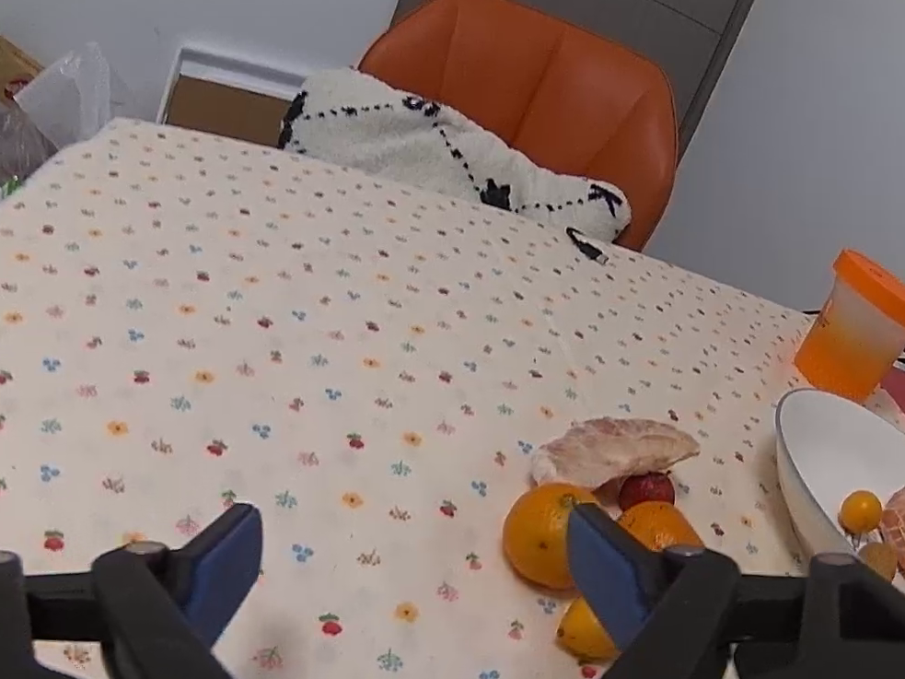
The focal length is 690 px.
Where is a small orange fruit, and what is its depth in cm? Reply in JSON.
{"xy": [534, 534], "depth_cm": 22.2}
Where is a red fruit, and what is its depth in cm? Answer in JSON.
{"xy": [636, 485], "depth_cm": 27.7}
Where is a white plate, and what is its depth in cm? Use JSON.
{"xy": [836, 447], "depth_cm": 37.0}
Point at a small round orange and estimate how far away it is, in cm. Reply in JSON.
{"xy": [862, 509], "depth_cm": 30.8}
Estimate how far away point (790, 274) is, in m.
1.307
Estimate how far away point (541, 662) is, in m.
0.205
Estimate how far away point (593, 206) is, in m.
0.846
